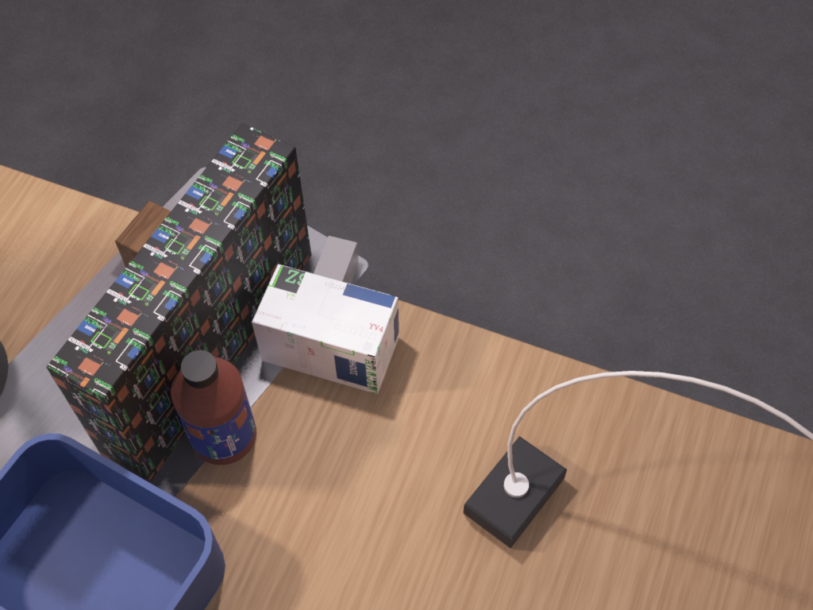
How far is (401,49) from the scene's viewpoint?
8.026 ft

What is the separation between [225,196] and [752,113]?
5.407 feet

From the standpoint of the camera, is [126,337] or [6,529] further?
[6,529]

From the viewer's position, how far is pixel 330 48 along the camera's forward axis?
2.449 metres

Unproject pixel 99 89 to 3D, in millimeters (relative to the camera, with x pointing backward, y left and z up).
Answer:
(-2395, 659, 463)

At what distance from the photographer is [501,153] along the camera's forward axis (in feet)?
7.541

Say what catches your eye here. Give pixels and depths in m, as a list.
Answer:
- box (327,328): 1.041 m

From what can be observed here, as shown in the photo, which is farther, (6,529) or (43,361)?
(43,361)

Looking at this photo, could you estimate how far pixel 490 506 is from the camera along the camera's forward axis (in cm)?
100.8

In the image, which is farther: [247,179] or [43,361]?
[43,361]

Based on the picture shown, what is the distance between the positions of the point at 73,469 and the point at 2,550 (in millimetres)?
94

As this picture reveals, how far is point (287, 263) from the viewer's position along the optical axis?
1125mm

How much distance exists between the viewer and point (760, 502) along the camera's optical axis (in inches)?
40.80

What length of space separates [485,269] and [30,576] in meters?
1.292

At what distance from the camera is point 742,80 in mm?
2393

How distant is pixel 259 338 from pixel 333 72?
1.445 meters

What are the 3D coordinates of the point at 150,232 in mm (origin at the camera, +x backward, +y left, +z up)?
(-1124, 258, 73)

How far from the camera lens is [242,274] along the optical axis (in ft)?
3.396
